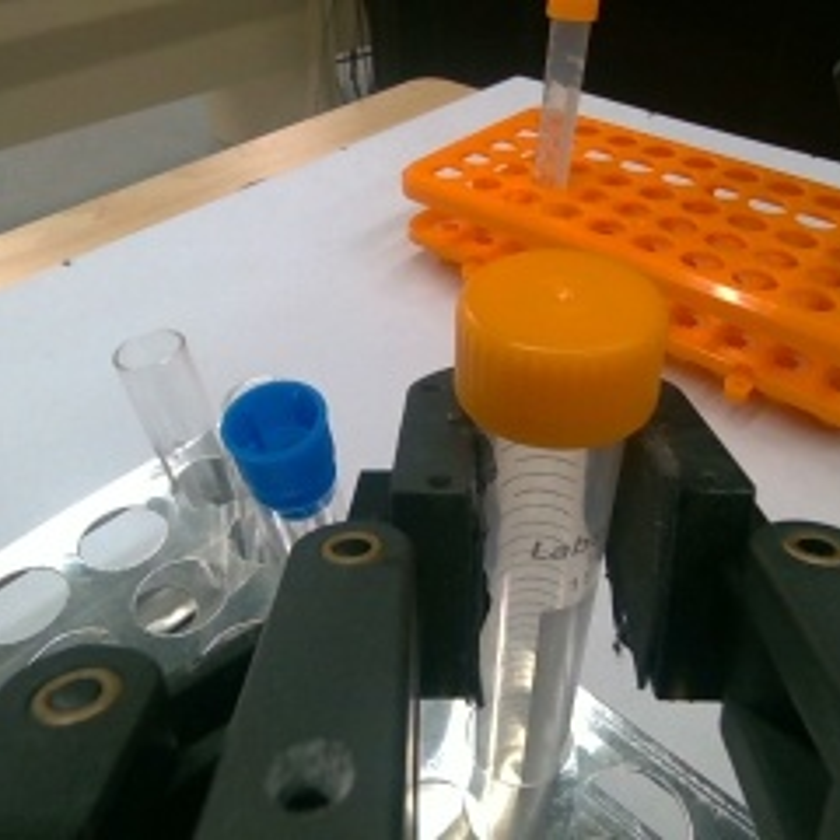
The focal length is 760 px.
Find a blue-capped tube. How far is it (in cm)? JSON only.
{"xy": [281, 449], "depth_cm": 12.0}
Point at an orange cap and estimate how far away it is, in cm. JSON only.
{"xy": [561, 348], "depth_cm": 7.8}
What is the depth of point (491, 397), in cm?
8.3
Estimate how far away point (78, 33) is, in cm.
139.9
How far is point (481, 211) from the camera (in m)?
0.348
